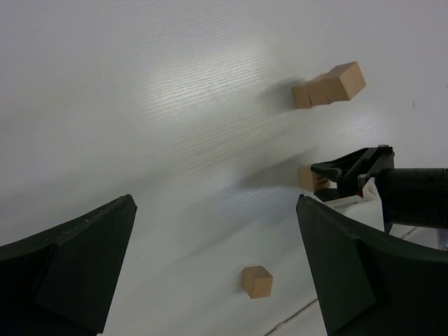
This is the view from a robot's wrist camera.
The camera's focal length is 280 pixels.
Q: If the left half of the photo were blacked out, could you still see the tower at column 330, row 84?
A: yes
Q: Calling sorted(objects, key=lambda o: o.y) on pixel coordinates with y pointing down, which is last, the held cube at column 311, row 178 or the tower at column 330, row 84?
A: the held cube
